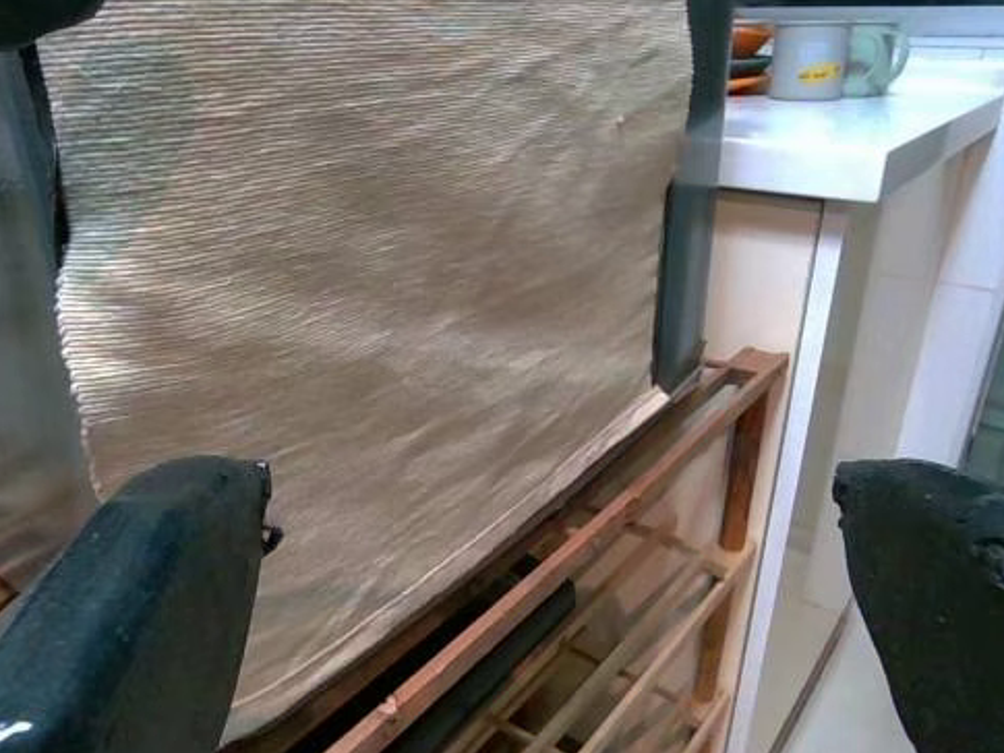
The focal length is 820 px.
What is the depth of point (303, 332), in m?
0.255
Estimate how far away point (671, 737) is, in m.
0.755
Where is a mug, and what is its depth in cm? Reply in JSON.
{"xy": [880, 48], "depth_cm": 88.8}
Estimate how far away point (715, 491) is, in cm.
69.0
